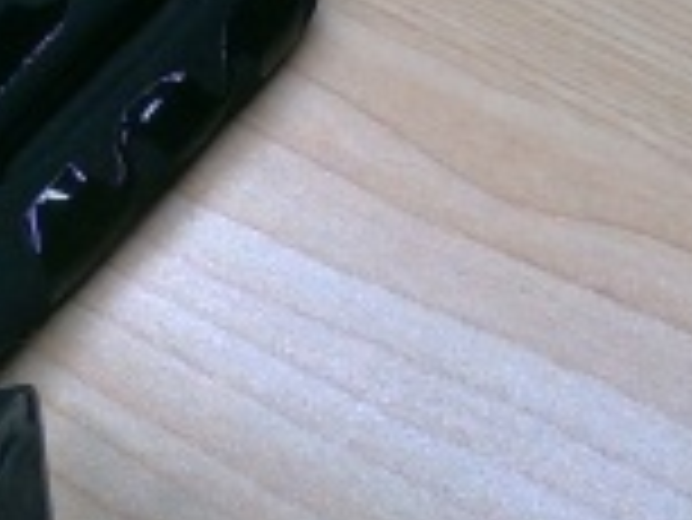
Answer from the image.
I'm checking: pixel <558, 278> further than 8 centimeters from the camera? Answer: Yes.
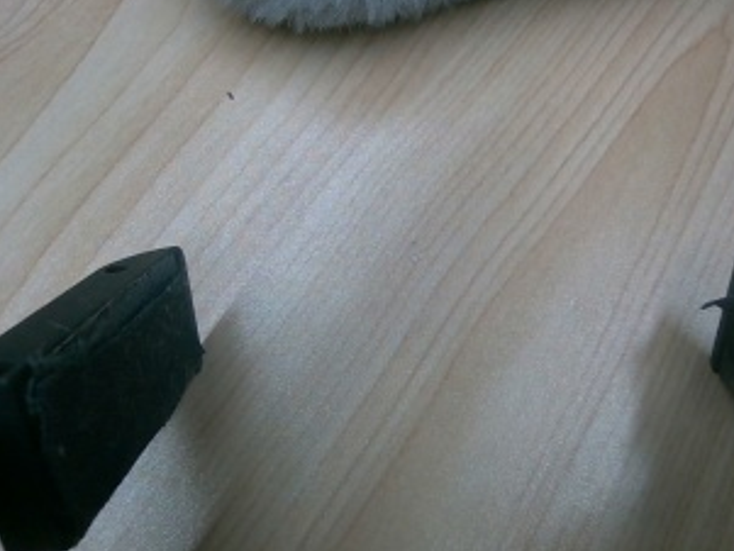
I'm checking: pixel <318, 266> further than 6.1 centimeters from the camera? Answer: Yes.
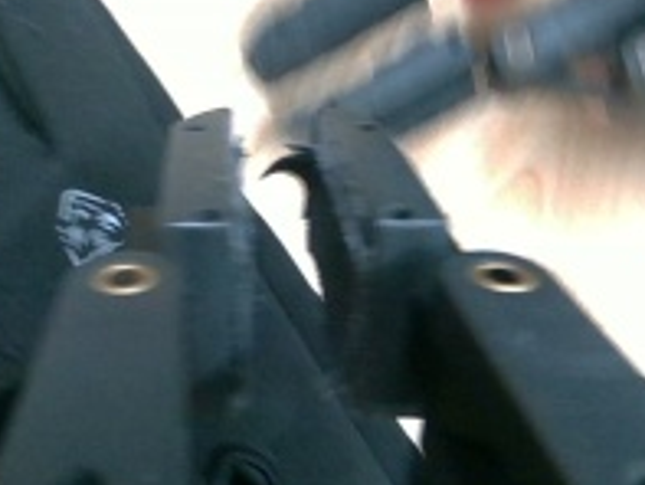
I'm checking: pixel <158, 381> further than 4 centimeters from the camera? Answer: Yes.
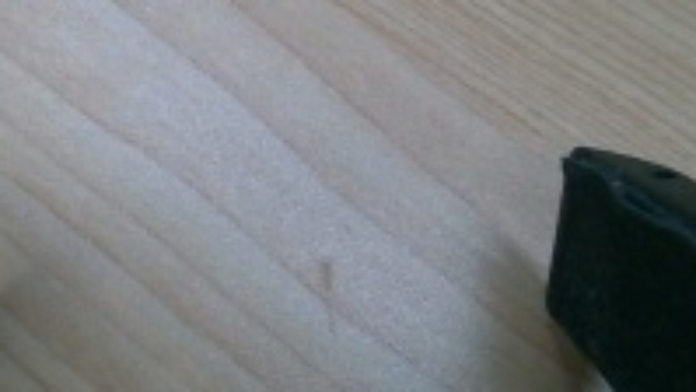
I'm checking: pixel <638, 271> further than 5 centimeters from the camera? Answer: Yes.
